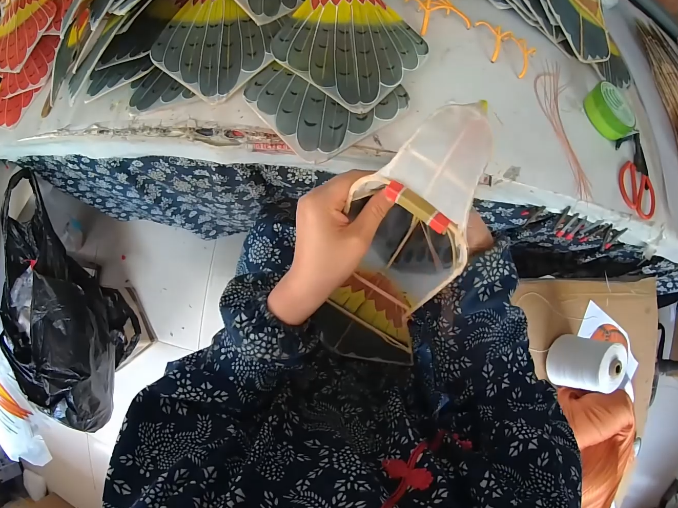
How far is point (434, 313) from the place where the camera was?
0.347 m

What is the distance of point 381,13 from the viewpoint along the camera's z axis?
346 mm

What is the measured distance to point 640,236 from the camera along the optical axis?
40.7cm

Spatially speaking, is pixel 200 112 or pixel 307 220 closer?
pixel 307 220

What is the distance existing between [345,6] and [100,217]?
149.5 cm

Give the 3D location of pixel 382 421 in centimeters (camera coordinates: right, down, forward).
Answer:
(5.1, 20.5, 34.7)

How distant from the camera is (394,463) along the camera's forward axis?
0.254 metres

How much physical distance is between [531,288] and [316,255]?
0.527 meters

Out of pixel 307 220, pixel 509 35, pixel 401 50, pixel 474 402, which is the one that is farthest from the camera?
pixel 509 35

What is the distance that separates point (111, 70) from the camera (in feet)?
1.145

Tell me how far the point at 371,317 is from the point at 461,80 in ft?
1.169

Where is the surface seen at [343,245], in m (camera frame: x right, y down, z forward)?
(0.004, -0.007, 0.255)

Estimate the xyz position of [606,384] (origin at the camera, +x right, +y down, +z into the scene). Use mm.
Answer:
(481, 240, 383)

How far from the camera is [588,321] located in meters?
0.577

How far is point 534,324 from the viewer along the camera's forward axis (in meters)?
0.571

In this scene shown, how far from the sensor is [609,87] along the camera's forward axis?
35.6 centimetres

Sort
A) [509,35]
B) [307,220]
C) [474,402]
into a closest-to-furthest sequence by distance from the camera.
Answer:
1. [307,220]
2. [474,402]
3. [509,35]

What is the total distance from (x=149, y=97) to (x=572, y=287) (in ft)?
2.968

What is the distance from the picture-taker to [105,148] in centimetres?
41.9

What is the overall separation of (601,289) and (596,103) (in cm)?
47.1

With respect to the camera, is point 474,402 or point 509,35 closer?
point 474,402

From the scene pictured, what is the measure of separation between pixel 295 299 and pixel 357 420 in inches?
7.27

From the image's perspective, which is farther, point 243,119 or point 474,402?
point 243,119
